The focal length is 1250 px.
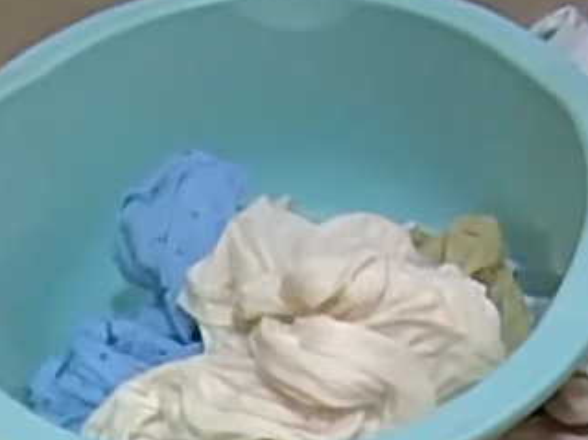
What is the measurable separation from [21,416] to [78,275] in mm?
233

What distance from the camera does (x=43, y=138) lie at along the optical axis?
0.74 metres

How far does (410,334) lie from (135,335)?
184mm

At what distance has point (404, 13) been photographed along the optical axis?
0.75 metres

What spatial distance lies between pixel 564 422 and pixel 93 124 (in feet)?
1.08

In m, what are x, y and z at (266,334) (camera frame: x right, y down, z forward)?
(-0.012, 0.052, 0.576)

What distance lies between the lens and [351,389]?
54.7 centimetres

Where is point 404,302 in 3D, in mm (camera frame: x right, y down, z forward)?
(51, 38, 575)

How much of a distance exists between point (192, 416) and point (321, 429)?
0.06 meters

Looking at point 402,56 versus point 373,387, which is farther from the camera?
point 402,56

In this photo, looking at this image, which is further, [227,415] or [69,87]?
[69,87]

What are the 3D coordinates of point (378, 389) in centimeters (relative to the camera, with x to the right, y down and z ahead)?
(3.8, 7.5, 55.3)

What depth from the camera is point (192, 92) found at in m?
0.79

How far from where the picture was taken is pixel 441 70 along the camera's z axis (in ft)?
2.50

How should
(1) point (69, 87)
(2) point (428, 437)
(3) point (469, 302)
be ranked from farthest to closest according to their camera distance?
(1) point (69, 87), (3) point (469, 302), (2) point (428, 437)

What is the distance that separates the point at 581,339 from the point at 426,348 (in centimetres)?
7.1

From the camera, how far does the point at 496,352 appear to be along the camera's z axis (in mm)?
596

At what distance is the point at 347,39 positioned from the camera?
774mm

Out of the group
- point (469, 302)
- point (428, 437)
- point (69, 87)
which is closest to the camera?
point (428, 437)

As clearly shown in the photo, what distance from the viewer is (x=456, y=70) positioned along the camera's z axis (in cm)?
75.5

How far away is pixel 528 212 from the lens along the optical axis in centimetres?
78.2

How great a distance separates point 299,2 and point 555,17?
21.5 cm
